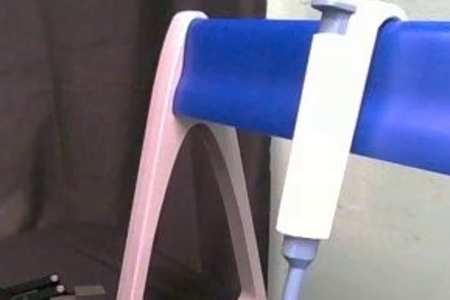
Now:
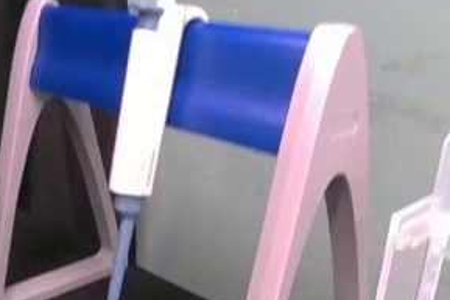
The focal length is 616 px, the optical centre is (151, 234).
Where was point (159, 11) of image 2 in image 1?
[350, 9]
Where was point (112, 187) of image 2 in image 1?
[279, 226]
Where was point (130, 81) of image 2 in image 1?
[308, 98]
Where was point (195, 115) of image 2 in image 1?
[393, 139]
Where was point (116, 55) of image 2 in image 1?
[281, 69]
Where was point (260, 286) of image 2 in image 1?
out of view
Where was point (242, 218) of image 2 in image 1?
[392, 260]
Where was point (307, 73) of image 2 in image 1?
out of view
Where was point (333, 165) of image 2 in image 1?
out of view
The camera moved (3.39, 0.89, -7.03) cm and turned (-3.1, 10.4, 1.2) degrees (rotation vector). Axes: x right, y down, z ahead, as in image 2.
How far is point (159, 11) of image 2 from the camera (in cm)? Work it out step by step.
Same point in image 1: (350, 9)
Lens distortion: small
Without the rotation = (350, 9) rotated by (3.1, -10.4, -1.2) degrees = (230, -23)
Parallax in x = 230 − 159 = 71 px
Pixels from centre = 230 − 151 = 79 px
Depth = (focal length × move right − pixels from centre × move ahead) ÷ parallax = (616 × 3.39 − 79 × (-7.03)) ÷ 71 = (2088.24 − (-555.37)) ÷ 71 = 2643.61 ÷ 71 = 37.2 cm
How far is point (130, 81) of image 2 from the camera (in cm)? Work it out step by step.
Same point in image 1: (308, 98)
Lens distortion: small
Without the rotation = (308, 98) rotated by (3.1, -10.4, -1.2) degrees = (191, 65)
Parallax in x = 191 − 130 = 61 px
Pixels from centre = 191 − 151 = 40 px
Depth = (focal length × move right − pixels from centre × move ahead) ÷ parallax = (616 × 3.39 − 40 × (-7.03)) ÷ 61 = (2088.24 − (-281.2)) ÷ 61 = 2369.44 ÷ 61 = 38.8 cm
